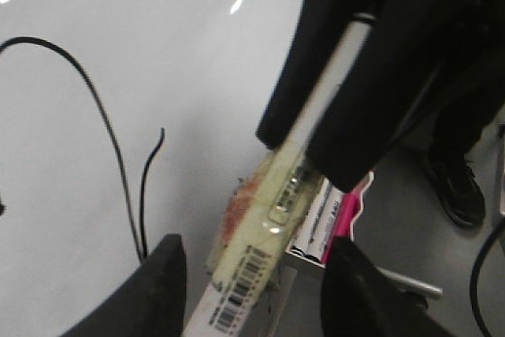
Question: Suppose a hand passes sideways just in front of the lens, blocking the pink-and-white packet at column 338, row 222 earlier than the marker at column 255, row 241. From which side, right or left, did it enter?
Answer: Right.

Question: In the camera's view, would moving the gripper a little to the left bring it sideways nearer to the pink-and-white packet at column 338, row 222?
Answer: No.

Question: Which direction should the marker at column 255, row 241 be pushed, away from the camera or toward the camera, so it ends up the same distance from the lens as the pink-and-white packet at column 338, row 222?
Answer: Away from the camera.

